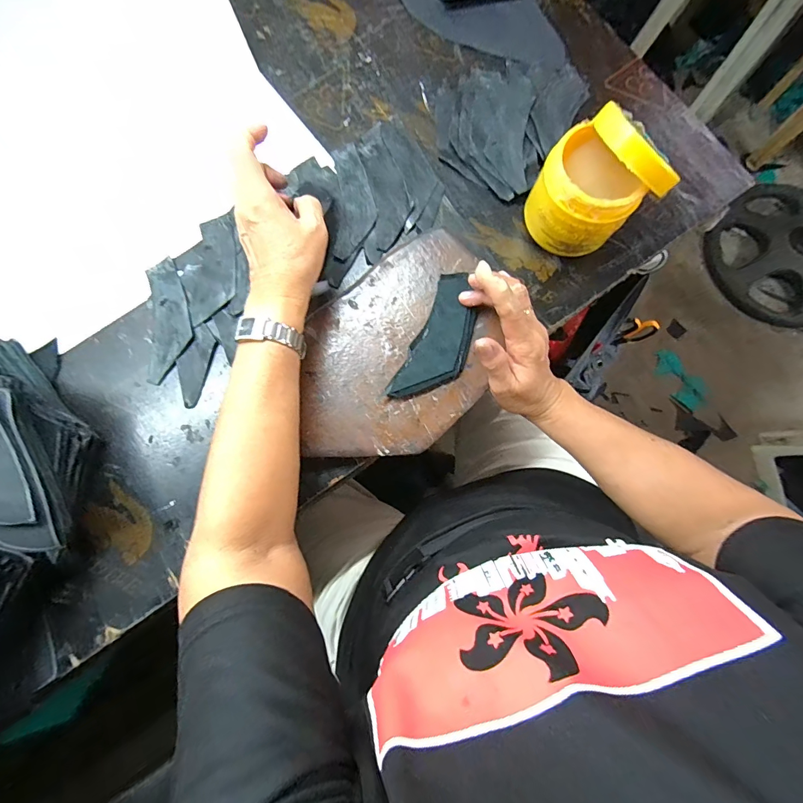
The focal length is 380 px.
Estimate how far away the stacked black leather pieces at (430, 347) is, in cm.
37.6
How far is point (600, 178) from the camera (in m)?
0.329
